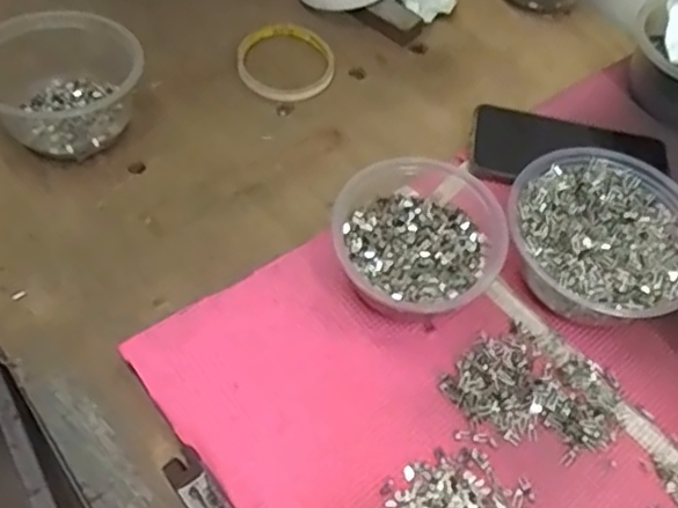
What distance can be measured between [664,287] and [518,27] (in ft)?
1.114

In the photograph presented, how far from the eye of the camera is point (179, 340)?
47.4 centimetres

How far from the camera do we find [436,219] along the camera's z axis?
1.643 ft

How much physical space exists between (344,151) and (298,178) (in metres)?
0.045

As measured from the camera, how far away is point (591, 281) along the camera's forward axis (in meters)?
0.450

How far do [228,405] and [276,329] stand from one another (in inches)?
2.29

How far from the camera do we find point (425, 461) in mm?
433

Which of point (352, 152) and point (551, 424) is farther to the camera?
point (352, 152)

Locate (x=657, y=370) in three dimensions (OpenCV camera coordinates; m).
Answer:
(0.216, 0.079, 0.476)

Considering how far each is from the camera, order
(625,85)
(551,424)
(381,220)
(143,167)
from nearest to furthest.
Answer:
(551,424)
(381,220)
(143,167)
(625,85)

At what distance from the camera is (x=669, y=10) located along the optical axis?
57.7cm

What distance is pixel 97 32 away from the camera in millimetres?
556

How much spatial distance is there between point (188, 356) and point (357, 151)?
8.40 inches

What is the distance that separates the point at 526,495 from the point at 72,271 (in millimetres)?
330

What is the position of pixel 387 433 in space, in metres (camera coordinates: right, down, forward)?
(0.030, 0.109, 0.443)

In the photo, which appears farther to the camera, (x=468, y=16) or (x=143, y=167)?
(x=468, y=16)

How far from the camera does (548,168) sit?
19.61 inches

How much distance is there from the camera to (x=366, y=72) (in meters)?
0.631

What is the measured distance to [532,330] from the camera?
1.587 feet

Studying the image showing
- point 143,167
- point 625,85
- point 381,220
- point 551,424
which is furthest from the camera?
point 625,85

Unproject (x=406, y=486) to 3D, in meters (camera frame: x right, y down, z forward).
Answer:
(0.040, 0.136, 0.424)

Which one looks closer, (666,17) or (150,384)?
(150,384)

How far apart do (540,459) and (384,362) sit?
0.376 ft
